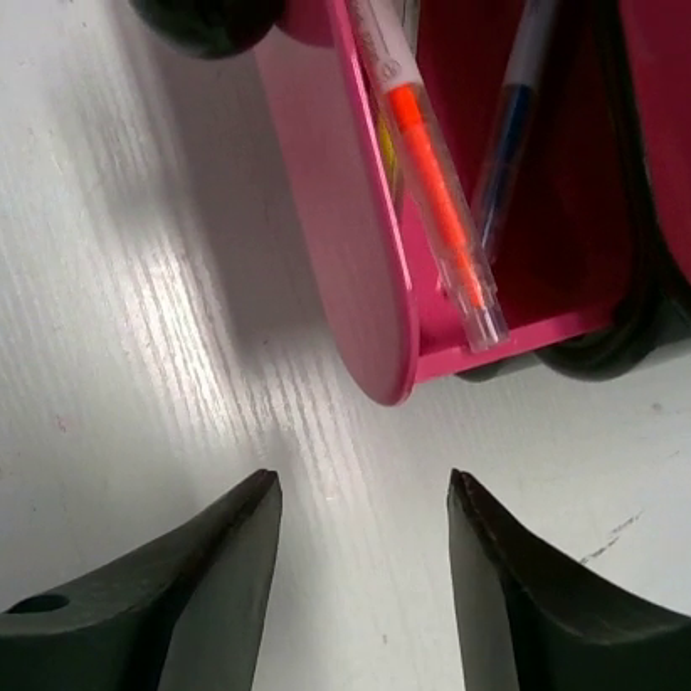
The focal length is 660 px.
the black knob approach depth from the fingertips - 4.8 cm.
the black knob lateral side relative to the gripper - Left.
